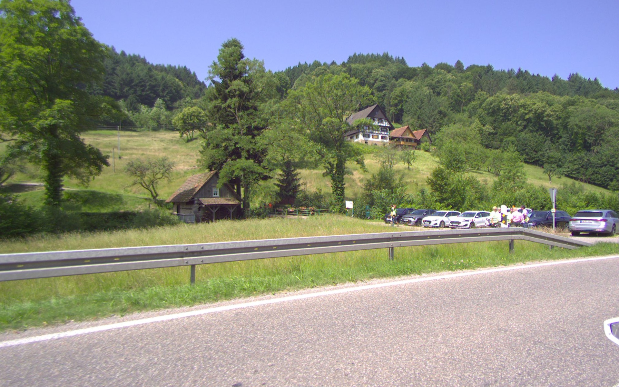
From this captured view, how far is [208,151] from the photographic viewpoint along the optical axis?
38.6m

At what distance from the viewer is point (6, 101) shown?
27.9m

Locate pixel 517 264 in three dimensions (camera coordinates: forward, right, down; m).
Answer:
(7.34, 4.77, 1.53)

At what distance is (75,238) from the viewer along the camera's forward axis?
17116 millimetres

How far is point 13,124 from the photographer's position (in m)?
27.4

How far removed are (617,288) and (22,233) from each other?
25513mm

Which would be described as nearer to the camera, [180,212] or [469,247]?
[469,247]

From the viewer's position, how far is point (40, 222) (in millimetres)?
19482

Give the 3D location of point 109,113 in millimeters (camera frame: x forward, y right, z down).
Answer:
(30313, -19367, -7581)

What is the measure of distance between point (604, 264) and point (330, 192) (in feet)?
175

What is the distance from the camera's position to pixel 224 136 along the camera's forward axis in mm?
38196

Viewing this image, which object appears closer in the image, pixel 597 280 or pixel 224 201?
pixel 597 280

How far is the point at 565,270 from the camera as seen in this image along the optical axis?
6847 mm

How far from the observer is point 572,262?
7772mm

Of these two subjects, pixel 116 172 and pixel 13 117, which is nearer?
pixel 13 117

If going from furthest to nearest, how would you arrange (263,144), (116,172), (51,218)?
1. (116,172)
2. (263,144)
3. (51,218)

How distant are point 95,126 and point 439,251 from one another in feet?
121

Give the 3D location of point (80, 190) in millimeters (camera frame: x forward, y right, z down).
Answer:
(47456, -34547, -833)

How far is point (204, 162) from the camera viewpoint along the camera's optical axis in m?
38.8

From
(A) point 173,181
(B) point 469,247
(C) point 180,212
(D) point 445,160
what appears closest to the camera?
(B) point 469,247

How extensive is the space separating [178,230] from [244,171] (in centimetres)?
2114

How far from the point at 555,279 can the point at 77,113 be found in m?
37.0

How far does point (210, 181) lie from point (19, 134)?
1773 cm
